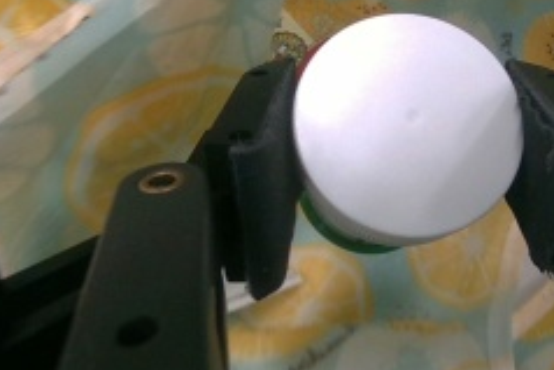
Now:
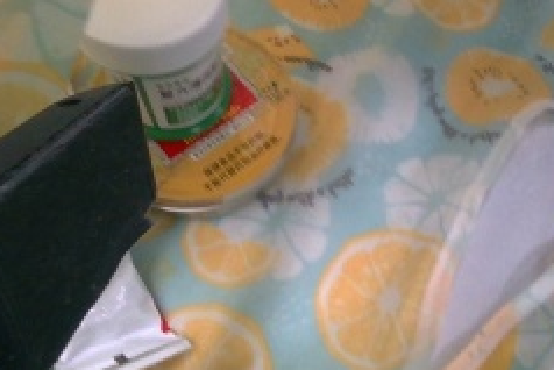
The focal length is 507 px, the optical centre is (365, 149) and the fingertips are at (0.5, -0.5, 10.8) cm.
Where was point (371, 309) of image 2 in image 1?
[456, 252]
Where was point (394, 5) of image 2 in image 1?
out of view
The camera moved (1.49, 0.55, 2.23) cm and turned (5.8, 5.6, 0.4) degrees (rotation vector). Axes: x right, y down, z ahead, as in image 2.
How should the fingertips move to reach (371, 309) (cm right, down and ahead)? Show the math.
Match in image 1: (456, 252)
Lens distortion: small
With the camera's turn undone = (456, 252) rotated by (-5.8, -5.6, -0.4) degrees = (408, 305)
Parallax in x = 408 - 371 = 37 px
Pixels from centre = 408 - 365 = 43 px
Depth = (focal length · move right - pixels from centre · move ahead) / parallax = (507 · 1.49 - 43 · 2.23) / 37 = (755.43 - 95.89) / 37 = 659.54 / 37 = 17.8 cm
Right of the camera = (x - centre x) · depth / focal length = (371 - 365) · 17.8 / 507 = 0.2 cm
Down from the camera = (y - centre y) · depth / focal length = (309 - 149) · 17.8 / 507 = 5.6 cm
From the fingertips = (right, down, depth) - fingertips = (0.2, 5.6, 17.8) - (0.5, -0.5, 10.8) = (-0.3, 6.1, 7.0) cm
If I closed now, would that point be between the fingertips? no
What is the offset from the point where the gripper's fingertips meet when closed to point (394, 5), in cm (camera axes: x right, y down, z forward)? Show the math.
Match in image 1: out of view, so can't triangulate
Depth ≈ 23.9 cm
Right of the camera = (x - centre x) · depth / focal length = (394 - 365) · 23.9 / 507 = 1.4 cm
Down from the camera = (y - centre y) · depth / focal length = (5 - 149) · 23.9 / 507 = -6.8 cm
From the fingertips = (right, down, depth) - fingertips = (1.4, -6.8, 23.9) - (0.5, -0.5, 10.8) = (0.9, -6.3, 13.1) cm
If I closed now, would that point be between the fingertips? no
